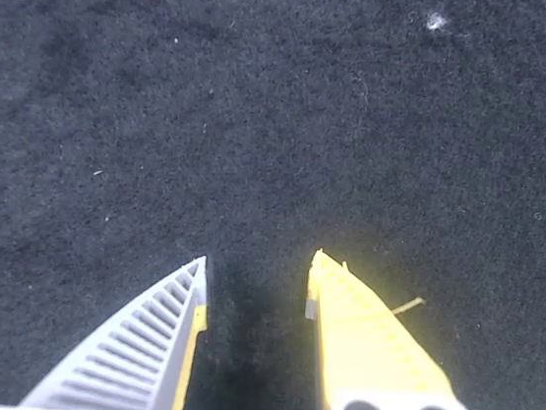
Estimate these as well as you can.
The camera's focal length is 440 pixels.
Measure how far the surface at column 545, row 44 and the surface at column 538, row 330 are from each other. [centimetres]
11.8 centimetres
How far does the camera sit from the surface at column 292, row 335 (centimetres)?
15.5 centimetres
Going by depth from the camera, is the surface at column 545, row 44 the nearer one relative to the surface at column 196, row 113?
no
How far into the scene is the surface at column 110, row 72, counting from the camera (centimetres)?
14.2 centimetres
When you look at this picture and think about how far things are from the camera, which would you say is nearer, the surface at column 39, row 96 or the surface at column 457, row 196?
the surface at column 39, row 96
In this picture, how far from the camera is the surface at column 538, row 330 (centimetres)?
18.1 centimetres
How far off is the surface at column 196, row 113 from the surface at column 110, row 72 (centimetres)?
2.9 centimetres
